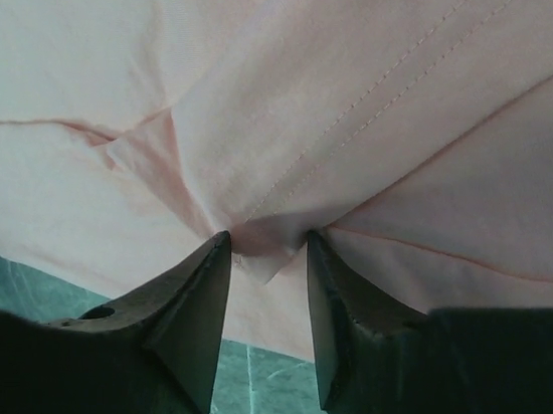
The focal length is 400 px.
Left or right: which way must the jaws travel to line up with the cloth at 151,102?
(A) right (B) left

B

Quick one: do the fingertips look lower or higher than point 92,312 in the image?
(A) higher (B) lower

A

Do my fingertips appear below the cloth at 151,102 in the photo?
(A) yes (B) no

A

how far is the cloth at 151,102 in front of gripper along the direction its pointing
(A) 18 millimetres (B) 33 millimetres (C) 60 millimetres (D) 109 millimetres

C

